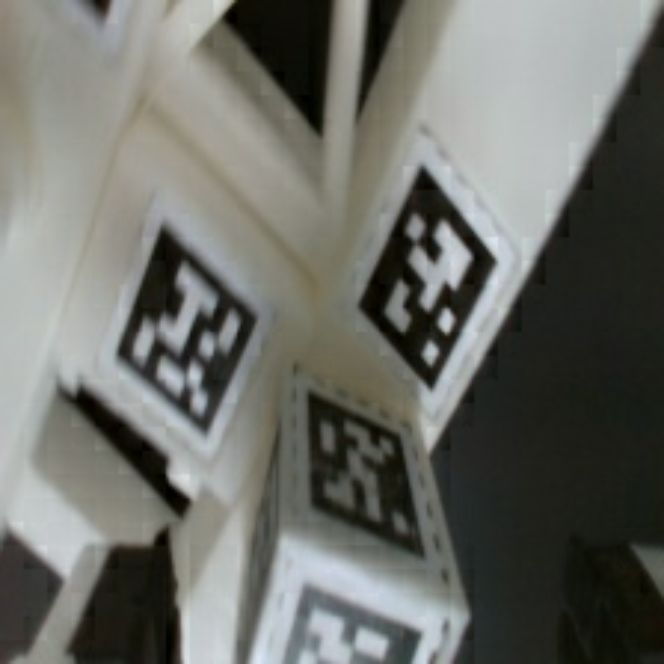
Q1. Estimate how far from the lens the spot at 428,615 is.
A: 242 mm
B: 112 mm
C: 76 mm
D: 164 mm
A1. C

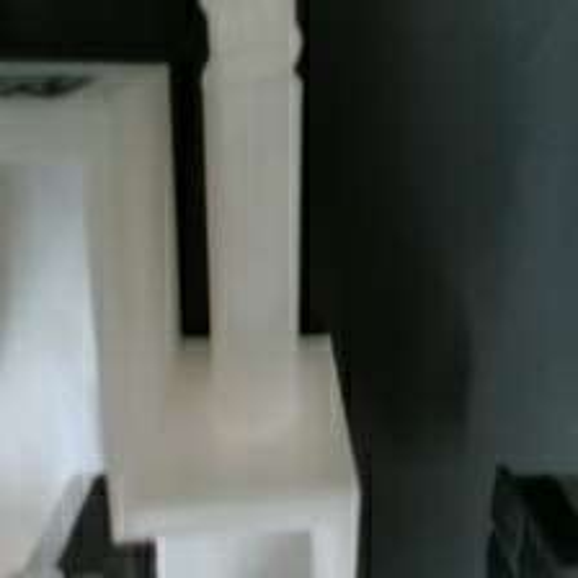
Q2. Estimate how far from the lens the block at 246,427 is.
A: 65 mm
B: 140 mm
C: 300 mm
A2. A

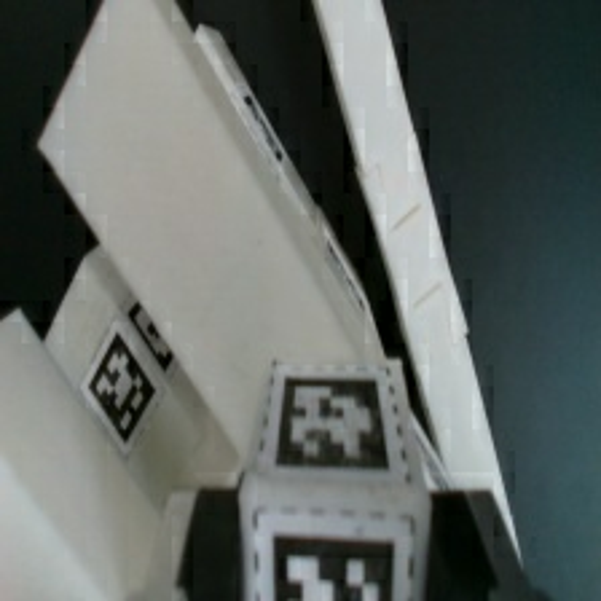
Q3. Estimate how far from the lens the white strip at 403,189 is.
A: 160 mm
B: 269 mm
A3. A

